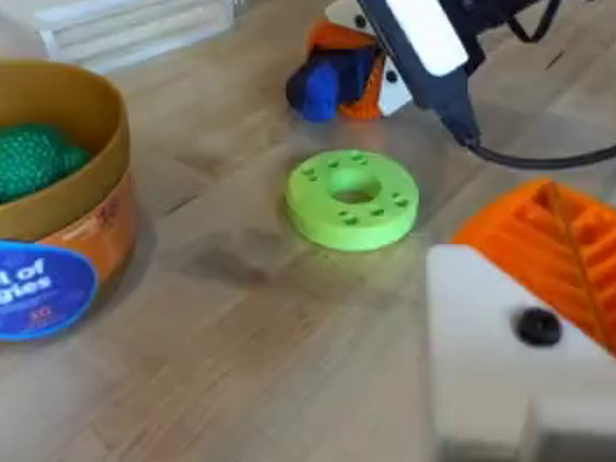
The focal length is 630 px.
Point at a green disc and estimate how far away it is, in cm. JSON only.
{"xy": [349, 190], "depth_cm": 43.5}
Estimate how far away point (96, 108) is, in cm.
35.9
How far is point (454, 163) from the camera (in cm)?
48.8
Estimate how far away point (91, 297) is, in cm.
32.6
